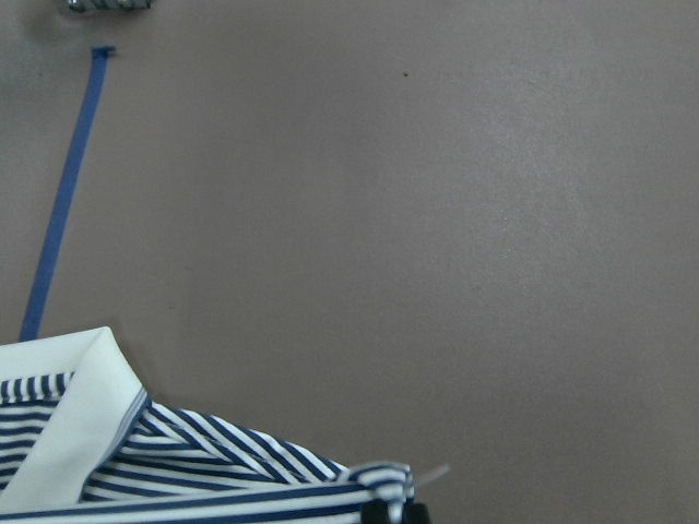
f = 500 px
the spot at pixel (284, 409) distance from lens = 23 centimeters
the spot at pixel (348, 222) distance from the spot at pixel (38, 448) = 18 centimeters
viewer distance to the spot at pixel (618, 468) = 21 centimeters
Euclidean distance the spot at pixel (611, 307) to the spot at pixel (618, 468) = 7 centimeters
